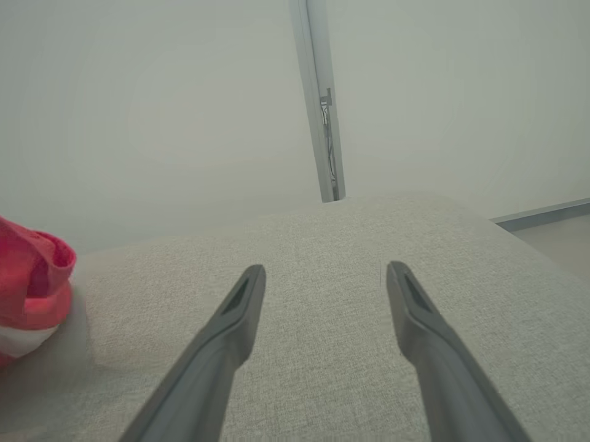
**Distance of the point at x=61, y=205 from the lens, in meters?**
0.741 m

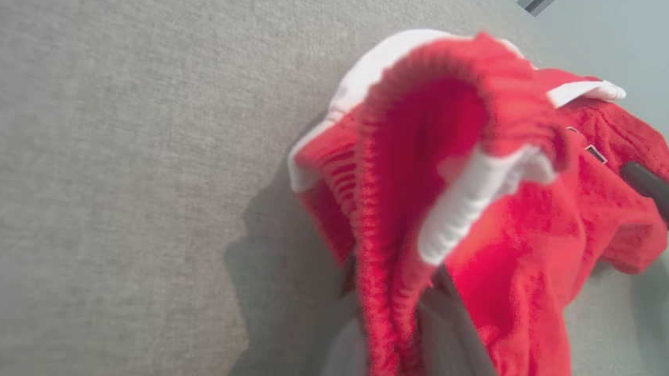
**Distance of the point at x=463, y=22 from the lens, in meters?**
0.270 m

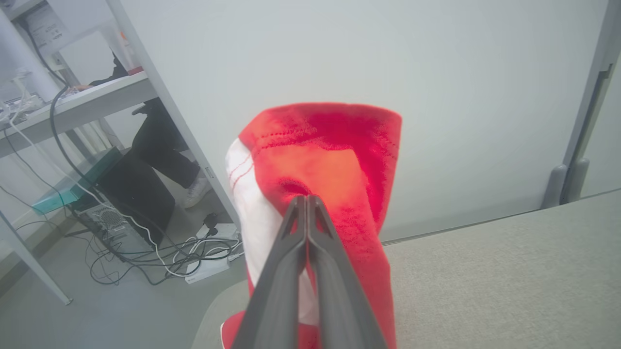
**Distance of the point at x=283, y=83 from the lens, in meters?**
0.516 m

